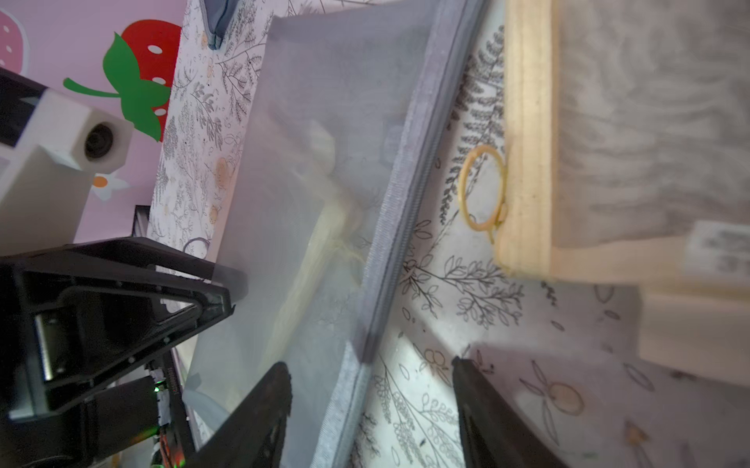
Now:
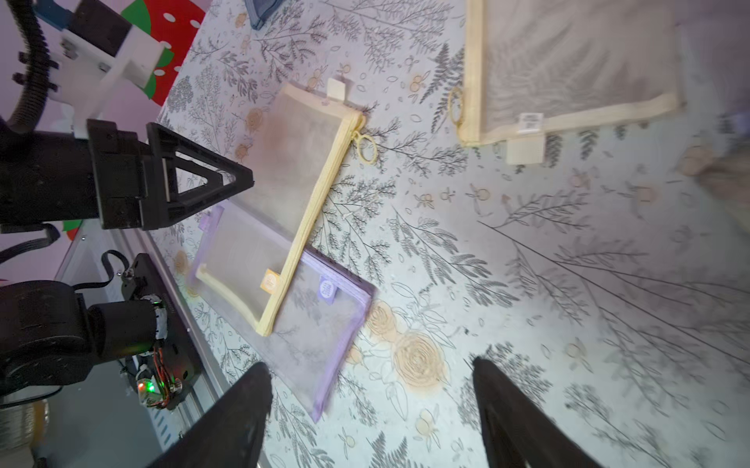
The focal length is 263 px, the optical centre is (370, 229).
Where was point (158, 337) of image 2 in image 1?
[162, 423]
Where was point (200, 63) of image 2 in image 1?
[180, 100]
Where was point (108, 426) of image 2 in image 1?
out of view
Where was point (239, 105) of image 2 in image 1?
[209, 153]
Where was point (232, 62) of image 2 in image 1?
[201, 96]
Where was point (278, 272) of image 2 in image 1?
hidden
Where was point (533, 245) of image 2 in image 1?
out of view
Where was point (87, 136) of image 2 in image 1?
moved
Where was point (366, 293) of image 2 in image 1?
out of view
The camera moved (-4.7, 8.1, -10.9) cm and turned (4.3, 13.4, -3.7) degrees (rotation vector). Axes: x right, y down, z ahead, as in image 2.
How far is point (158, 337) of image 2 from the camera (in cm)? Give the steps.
In image 1: (162, 423)
Lens distortion: small, but non-square pixels can throw off triangulation
Estimated depth ≈ 32.2 cm
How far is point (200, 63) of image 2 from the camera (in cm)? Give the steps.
In image 1: (180, 100)
Lens distortion: small, but non-square pixels can throw off triangulation
Estimated depth ≈ 37.7 cm
